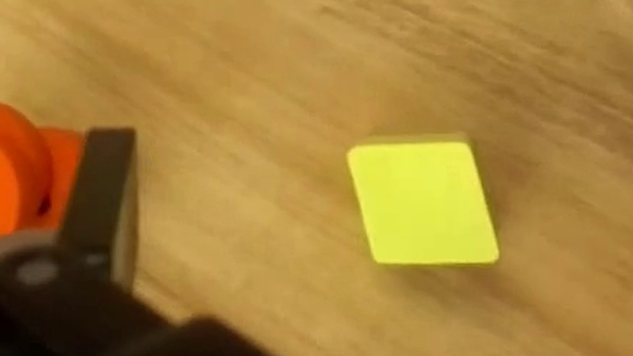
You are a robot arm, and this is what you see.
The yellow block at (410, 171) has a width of 1.1 inches.
